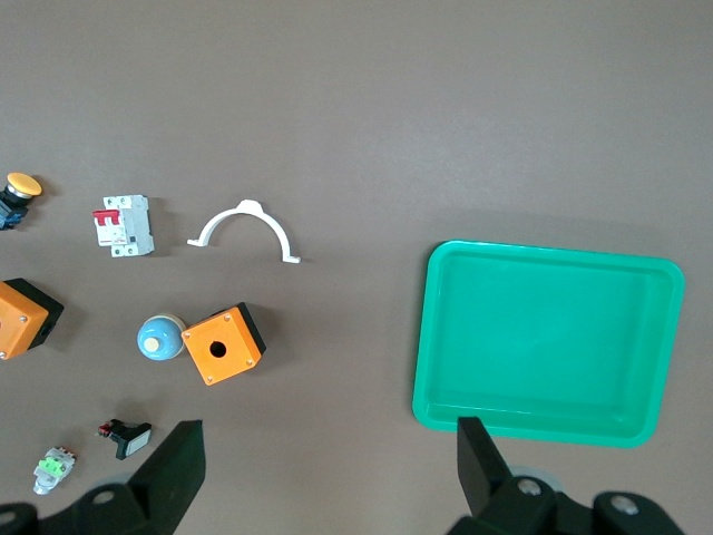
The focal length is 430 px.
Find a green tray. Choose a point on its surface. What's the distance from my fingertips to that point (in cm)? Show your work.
Where the fingertips would meet: at (330, 426), depth ≈ 16.4 cm
Green tray: at (546, 344), depth ≈ 59.5 cm
Forward = object depth - fingertip depth = 59.5 - 16.4 = 43.1 cm
Right of the fingertips ≈ 27.0 cm
Down from the fingertips ≈ 4.5 cm
Distance = √(forward² + right² + down²) = √(43.1² + 27.0² + 4.5²) = 51.1 cm
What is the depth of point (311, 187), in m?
0.574
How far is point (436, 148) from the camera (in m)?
0.560
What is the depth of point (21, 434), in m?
0.646
